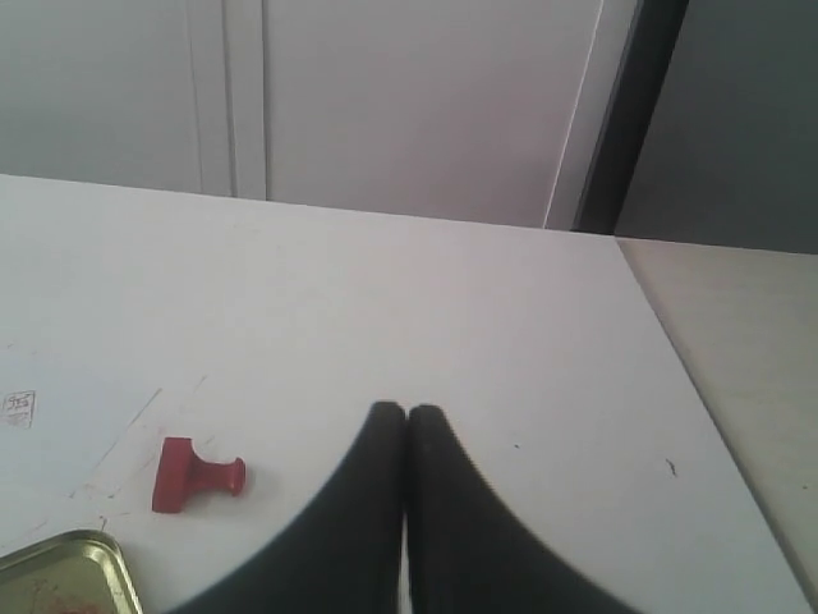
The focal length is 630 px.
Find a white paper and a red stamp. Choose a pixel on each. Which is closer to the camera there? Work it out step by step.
White paper: at (50, 424), depth ~ 44.5 cm
Red stamp: at (196, 475), depth ~ 40.5 cm
Comparison: 40.5 < 44.5
Closer to the camera: red stamp
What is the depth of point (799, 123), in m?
0.86
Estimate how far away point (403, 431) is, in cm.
10.1
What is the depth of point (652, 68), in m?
0.83
